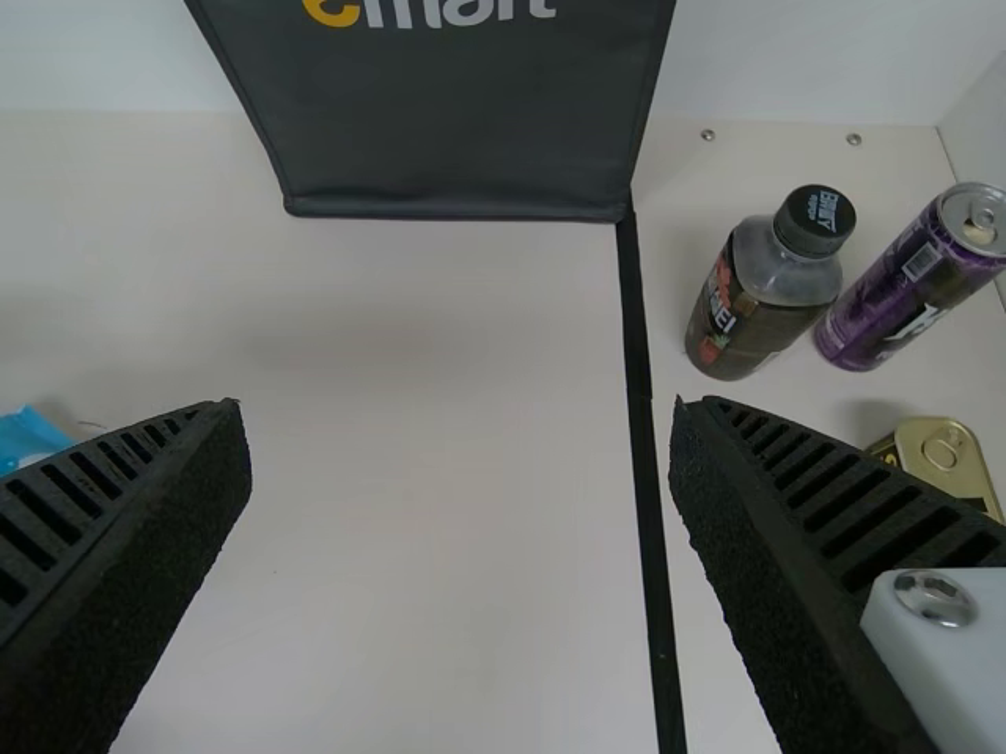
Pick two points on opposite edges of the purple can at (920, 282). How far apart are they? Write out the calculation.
Real size ~ 5.7 cm
Edge pixels: (890, 243), (944, 313)
Size in pixels = sqrt((944 - 890)**2 + (313 - 243)**2) = 88 px
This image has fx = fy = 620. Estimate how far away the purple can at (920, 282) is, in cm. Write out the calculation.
Distance from the camera = focal length * real size / size in pixels = 620 * 5.7 / 88 = 40.2 cm
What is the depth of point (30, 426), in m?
0.447
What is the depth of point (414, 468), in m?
0.449
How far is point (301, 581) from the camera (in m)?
0.414
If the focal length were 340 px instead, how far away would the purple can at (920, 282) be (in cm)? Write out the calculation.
Distance from the camera = focal length * real size / size in pixels = 340 * 5.7 / 88 = 22.0 cm
